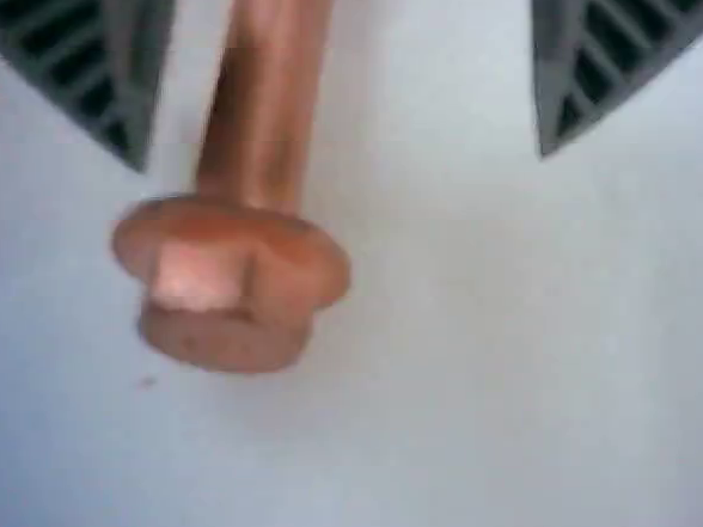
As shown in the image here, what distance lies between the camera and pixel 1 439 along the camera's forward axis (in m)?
0.162

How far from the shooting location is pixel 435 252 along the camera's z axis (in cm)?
16.6

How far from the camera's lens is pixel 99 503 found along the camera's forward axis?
0.556 ft

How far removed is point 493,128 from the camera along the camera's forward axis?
160 millimetres

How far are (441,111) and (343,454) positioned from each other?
0.109m

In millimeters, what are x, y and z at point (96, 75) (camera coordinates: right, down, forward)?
(-43, -32, 90)

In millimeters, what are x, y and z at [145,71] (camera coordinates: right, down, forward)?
(-35, -33, 92)

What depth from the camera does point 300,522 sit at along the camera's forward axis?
173 mm

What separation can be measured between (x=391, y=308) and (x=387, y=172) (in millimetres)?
41

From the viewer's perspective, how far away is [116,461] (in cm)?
16.6

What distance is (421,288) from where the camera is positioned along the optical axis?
16.7 centimetres

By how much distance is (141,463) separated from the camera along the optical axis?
0.547 ft

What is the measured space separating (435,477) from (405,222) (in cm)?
8.1

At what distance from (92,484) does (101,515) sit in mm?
11

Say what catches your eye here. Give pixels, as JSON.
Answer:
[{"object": "bolt", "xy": [232, 276]}]
